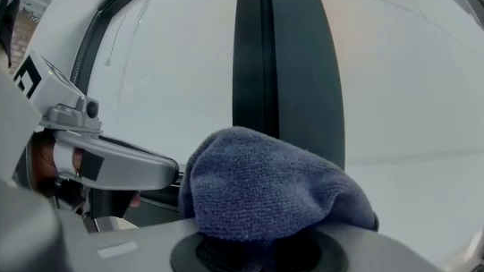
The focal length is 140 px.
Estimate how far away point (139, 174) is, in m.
0.07
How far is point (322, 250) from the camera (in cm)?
5.3
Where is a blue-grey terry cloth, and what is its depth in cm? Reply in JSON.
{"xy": [249, 186], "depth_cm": 6.6}
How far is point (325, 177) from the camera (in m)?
0.07
